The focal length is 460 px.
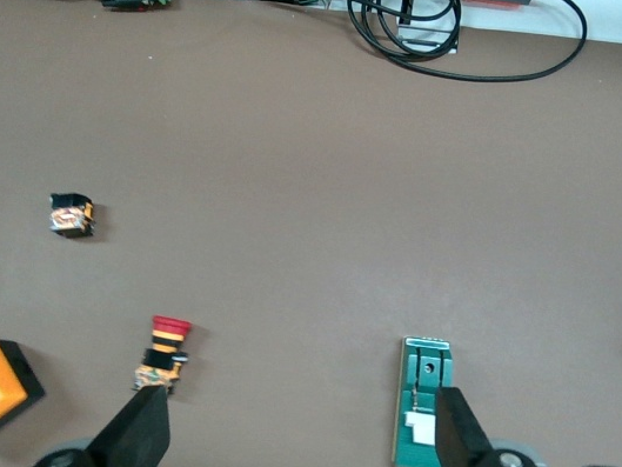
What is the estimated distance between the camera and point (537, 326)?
1.499 feet

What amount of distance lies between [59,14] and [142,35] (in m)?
0.12

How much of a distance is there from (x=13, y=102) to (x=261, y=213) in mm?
350

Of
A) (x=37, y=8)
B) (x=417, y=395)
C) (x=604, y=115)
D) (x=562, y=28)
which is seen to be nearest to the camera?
(x=417, y=395)

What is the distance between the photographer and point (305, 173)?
53.1 cm

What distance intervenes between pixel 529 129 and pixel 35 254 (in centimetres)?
58.5

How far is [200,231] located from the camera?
519 millimetres

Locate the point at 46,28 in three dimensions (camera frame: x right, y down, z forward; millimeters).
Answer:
(-346, -268, 623)

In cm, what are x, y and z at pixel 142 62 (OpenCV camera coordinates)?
(-21.2, -21.6, 59.6)

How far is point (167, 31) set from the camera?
609mm

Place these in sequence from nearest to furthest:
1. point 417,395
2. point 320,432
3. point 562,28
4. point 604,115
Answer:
point 417,395, point 320,432, point 604,115, point 562,28

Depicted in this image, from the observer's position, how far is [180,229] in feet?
1.71

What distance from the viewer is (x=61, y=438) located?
459 mm

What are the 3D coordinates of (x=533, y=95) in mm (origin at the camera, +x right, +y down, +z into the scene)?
(271, -168, 541)

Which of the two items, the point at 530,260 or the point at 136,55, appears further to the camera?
the point at 136,55

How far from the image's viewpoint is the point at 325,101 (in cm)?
55.9

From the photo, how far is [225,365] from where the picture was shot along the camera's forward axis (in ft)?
1.54

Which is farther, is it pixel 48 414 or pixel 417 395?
pixel 48 414

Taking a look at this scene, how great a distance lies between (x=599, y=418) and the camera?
1.392 feet

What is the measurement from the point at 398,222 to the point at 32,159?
0.44 m

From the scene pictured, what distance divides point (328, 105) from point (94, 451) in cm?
49.5

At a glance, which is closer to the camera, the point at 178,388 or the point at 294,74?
the point at 178,388

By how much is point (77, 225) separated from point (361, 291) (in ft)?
1.02
